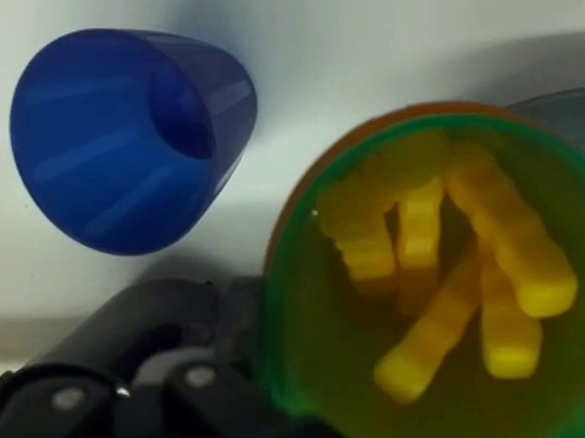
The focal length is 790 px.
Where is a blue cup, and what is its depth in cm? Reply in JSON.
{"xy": [132, 110], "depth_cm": 34.2}
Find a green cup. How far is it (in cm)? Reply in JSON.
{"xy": [491, 434], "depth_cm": 17.5}
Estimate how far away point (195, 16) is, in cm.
33.0
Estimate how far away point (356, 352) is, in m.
0.19
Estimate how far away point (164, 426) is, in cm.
11.5
